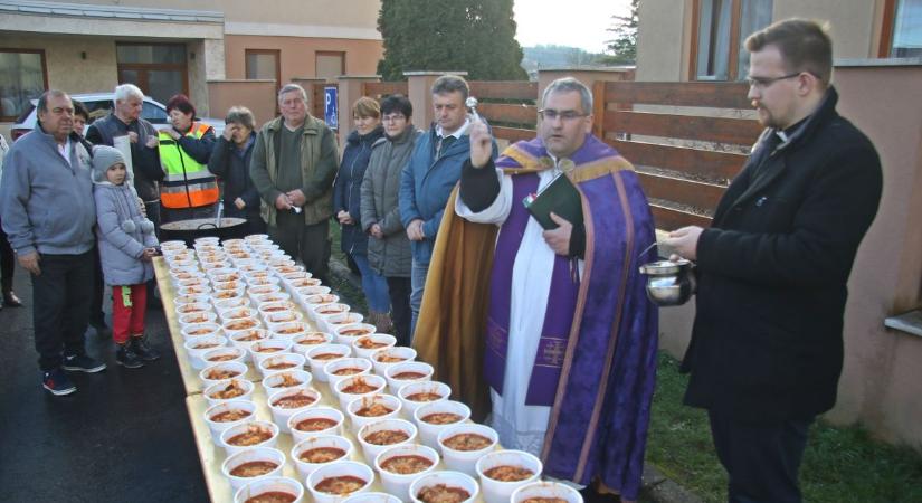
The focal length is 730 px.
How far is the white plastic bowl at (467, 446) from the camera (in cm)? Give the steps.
Opposite edges: (437, 445), (499, 445)
Actual size ≈ 19.3 cm
Apparent size = 499 − 437 = 62 px
Depth = focal length × actual size / apparent size = 730 × 19.3 / 62 = 227.2 cm
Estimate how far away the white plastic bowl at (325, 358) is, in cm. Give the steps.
Opposite edges: (347, 345), (315, 378)
Actual size ≈ 20.2 cm
Apparent size = √((347 − 315)² + (378 − 345)²) = 46 px
Depth = focal length × actual size / apparent size = 730 × 20.2 / 46 = 320.6 cm
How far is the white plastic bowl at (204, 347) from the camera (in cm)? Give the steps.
Opposite edges: (189, 364), (221, 334)
Actual size ≈ 20.1 cm
Apparent size = √((221 − 189)² + (364 − 334)²) = 44 px
Depth = focal length × actual size / apparent size = 730 × 20.1 / 44 = 333.5 cm
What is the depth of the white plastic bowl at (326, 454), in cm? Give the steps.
Opposite edges: (294, 467), (351, 441)
Actual size ≈ 20.6 cm
Apparent size = √((351 − 294)² + (467 − 441)²) = 63 px
Depth = focal length × actual size / apparent size = 730 × 20.6 / 63 = 238.7 cm
